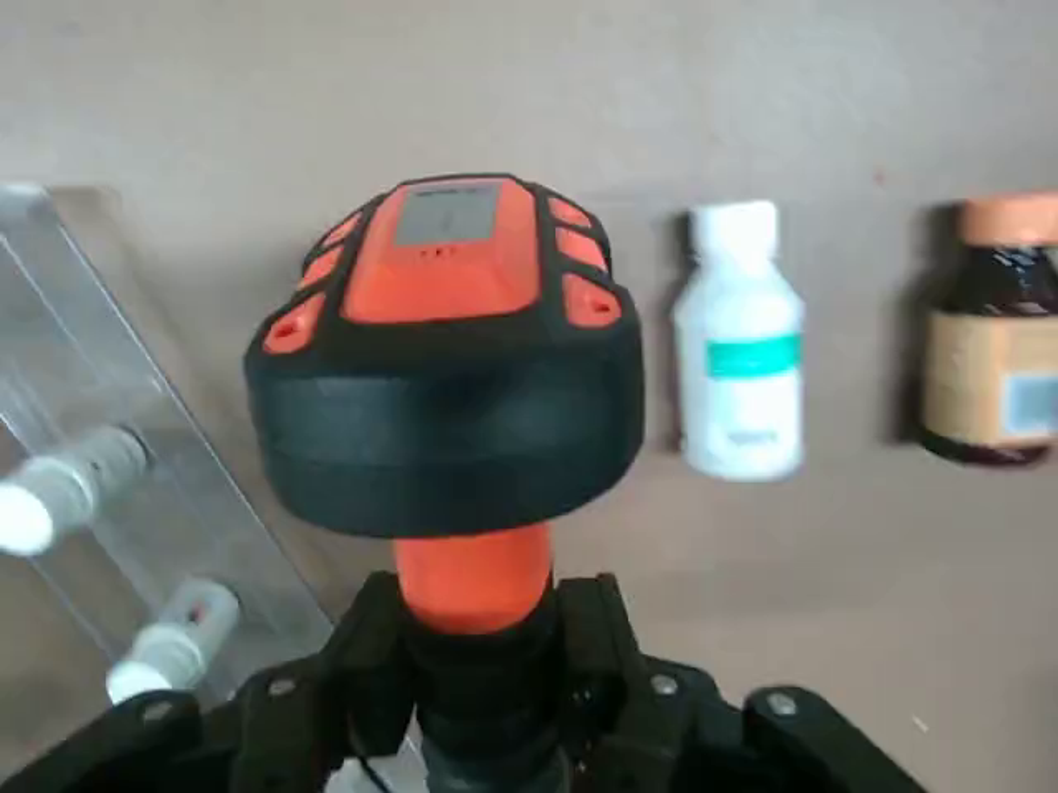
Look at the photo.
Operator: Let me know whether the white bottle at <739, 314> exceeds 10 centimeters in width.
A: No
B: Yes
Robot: A
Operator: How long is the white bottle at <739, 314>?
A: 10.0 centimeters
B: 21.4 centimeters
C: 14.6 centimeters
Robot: A
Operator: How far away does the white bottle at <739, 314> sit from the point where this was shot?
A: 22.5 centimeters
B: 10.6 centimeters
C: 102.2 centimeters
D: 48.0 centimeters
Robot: A
